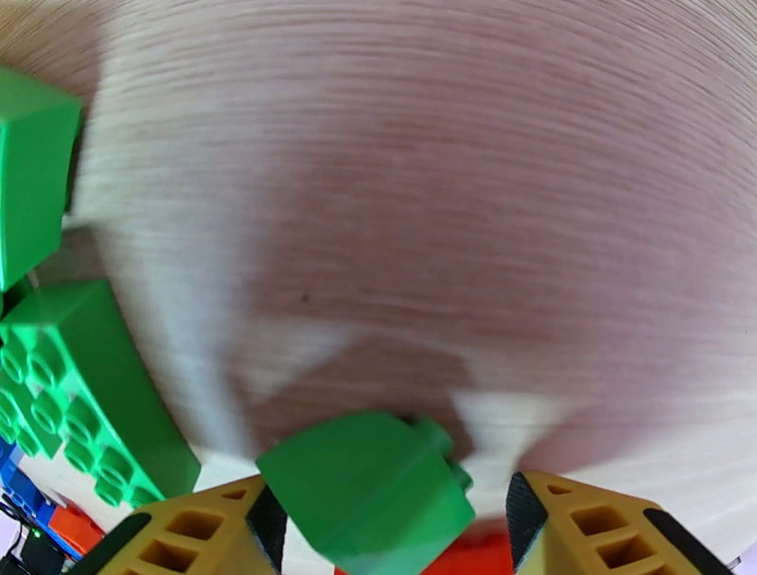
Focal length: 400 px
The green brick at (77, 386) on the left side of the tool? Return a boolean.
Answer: true
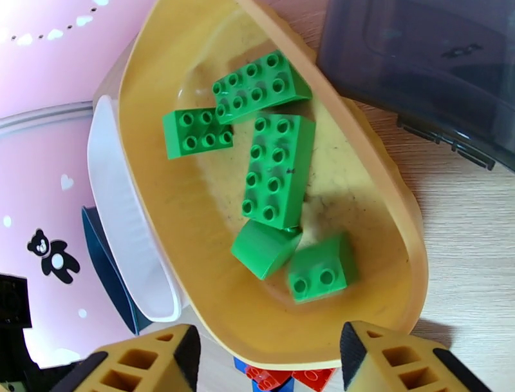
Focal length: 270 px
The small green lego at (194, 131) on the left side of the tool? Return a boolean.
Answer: true
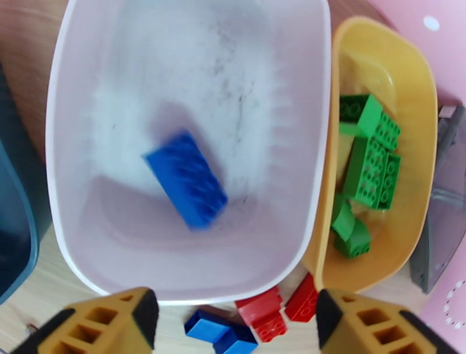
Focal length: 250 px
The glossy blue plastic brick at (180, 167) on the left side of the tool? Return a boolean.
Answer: true
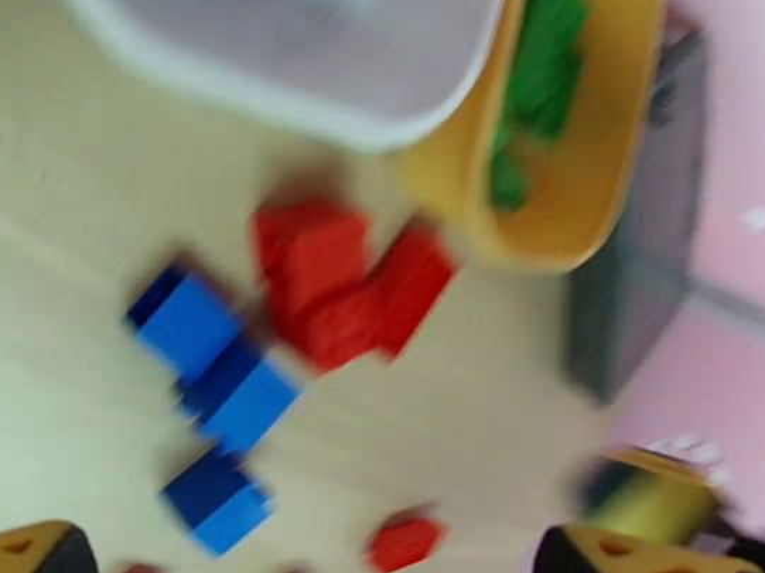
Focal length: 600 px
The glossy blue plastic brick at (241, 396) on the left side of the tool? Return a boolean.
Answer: true
